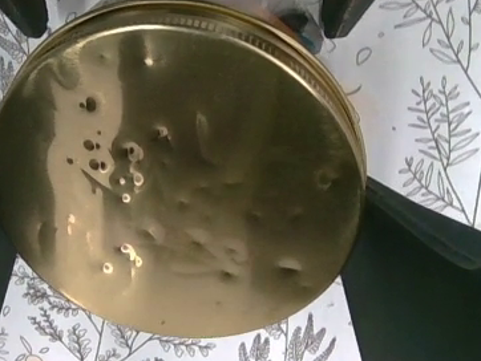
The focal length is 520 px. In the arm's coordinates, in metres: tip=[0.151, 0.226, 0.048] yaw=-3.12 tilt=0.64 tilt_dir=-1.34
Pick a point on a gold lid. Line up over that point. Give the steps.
Gold lid: pixel (178, 174)
Going straight down, the gripper lands at: (176, 174)
Gap right in the image ≈ 0.007 m
Gap up in the image ≈ 0.015 m
Image right, in the arm's axes = (cos(yaw), sin(yaw)) = (cos(-3.12), sin(-3.12)) = (-1.000, -0.022)
Image up, in the arm's axes = (-sin(yaw), cos(yaw)) = (0.022, -1.000)
Move = gap right · image right + gap up · image up = 0.007 · (-1.000, -0.022) + 0.015 · (0.022, -1.000) = (-0.007, -0.015) m
New position = tip + move = (0.151, 0.226) + (-0.007, -0.015) = (0.144, 0.211) m
Length of the move = √((-0.007)² + (-0.015)²) = 0.017 m
Lined up before moving (within 0.02 m)? 0.017 < 0.02, so yes
